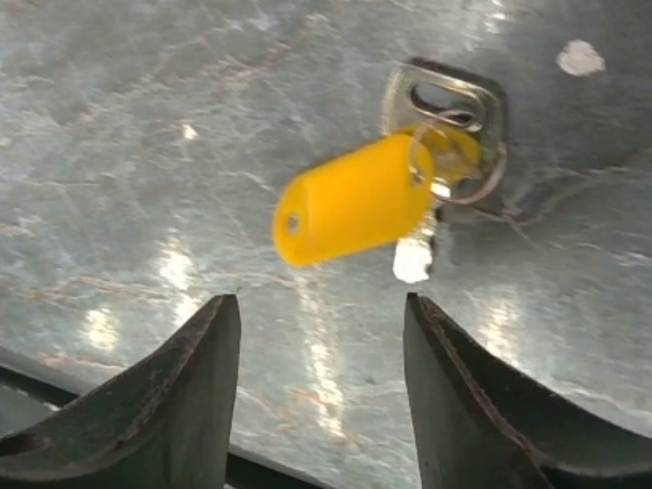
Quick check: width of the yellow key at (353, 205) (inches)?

0.8 in

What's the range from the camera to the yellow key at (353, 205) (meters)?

0.147 m

